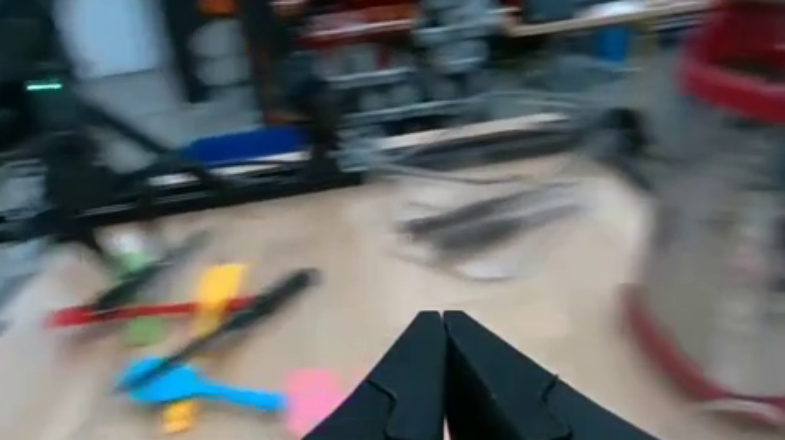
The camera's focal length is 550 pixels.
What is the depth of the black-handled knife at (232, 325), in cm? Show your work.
True size ≈ 19.9 cm
Edge pixels: (134, 389), (317, 270)
Size in pixels = √((317 - 134)² + (389 - 270)²) = 218 px
Distance = focal length × true size / size in pixels = 550 × 19.9 / 218 = 50.2 cm
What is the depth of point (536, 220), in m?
0.595
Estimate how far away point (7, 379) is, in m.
0.476
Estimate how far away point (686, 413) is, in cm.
35.3
